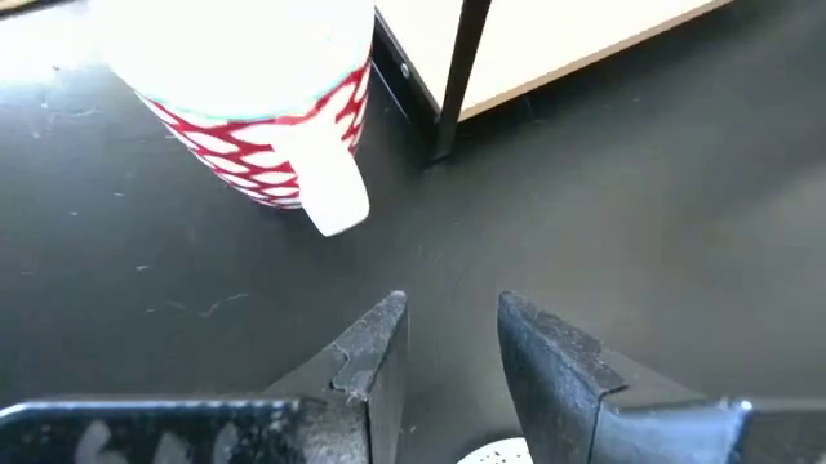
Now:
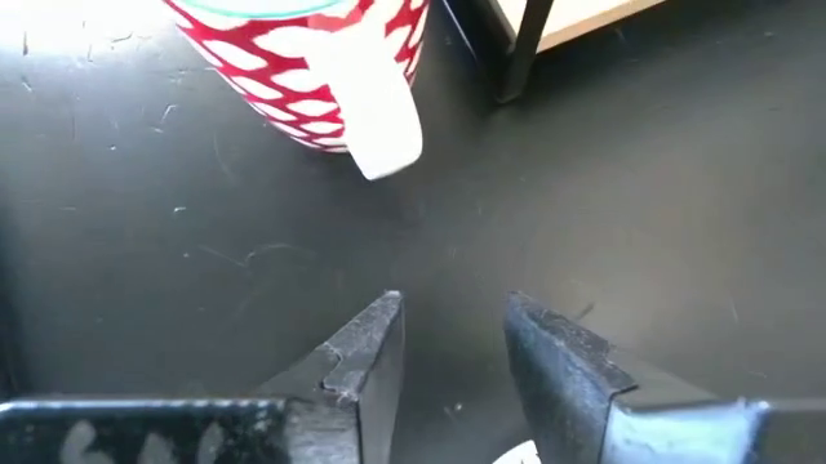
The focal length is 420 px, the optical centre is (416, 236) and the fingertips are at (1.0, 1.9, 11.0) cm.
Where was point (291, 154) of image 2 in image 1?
[250, 214]
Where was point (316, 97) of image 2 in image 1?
[278, 170]
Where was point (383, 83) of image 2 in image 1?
[334, 156]
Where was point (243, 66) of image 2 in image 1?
[217, 150]
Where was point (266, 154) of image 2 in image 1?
[227, 215]
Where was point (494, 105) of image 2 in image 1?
[428, 161]
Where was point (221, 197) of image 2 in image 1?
[184, 255]
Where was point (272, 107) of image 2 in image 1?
[238, 177]
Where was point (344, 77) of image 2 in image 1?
[303, 156]
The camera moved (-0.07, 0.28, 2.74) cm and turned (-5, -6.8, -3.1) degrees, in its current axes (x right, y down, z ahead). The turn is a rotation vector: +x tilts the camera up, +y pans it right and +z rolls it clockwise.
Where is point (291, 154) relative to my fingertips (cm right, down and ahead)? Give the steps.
Match in image 1: (250, 214)
Lens distortion: small, but the point shifts too little to triangulate reliably
Estimated depth ~ 19.7 cm
Right of the camera = (x - centre x) * depth / focal length = (291 - 416) * 19.7 / 420 = -5.9 cm
Down from the camera = (y - centre y) * depth / focal length = (154 - 236) * 19.7 / 420 = -3.8 cm
From the fingertips = (right, down, depth) - fingertips = (-5.9, -3.8, 19.7) - (1.0, 1.9, 11.0) = (-6.9, -5.7, 8.7) cm
Is that point where the fingertips would close? no
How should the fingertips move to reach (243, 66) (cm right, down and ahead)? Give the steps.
Match in image 1: (217, 150)
Lens distortion: small
With the camera's turn undone = (217, 150) rotated by (5, 6.8, 3.1) degrees = (277, 107)
Shift in y = 107 - 66 = 41 px
Pixels from centre = 107 - 236 = -129 px
Depth = (focal length * move down - pixels from centre * move ahead) / shift = (420 * 0.28 - (-129) * 2.74) / 41 = (117.6 - (-353.46)) / 41 = 471.06 / 41 = 11.5 cm
Right of the camera = (x - centre x) * depth / focal length = (243 - 416) * 11.5 / 420 = -4.7 cm
Down from the camera = (y - centre y) * depth / focal length = (66 - 236) * 11.5 / 420 = -4.7 cm
From the fingertips = (right, down, depth) - fingertips = (-4.7, -4.7, 11.5) - (1.0, 1.9, 11.0) = (-5.7, -6.6, 0.5) cm
Is that point where the fingertips would close? no
